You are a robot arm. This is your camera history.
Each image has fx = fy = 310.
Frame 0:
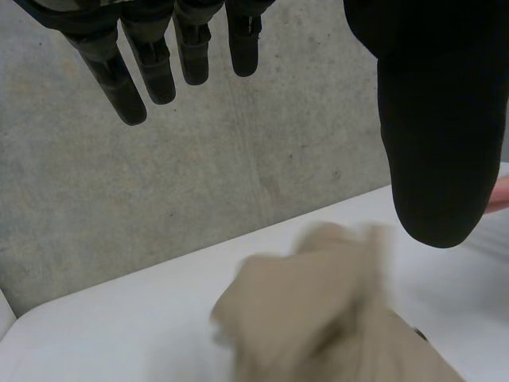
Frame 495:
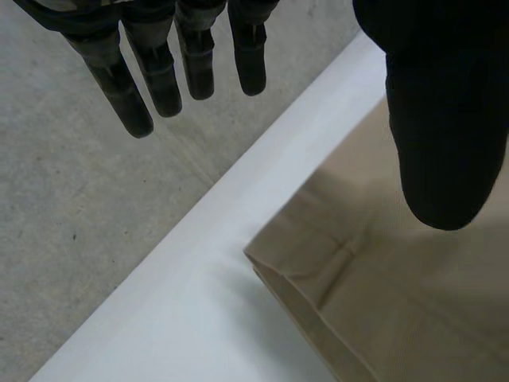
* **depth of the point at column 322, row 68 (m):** 0.669
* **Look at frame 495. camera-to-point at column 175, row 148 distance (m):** 0.531
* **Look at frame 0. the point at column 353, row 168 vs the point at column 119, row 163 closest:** point at column 119, row 163
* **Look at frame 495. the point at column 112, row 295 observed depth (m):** 0.471
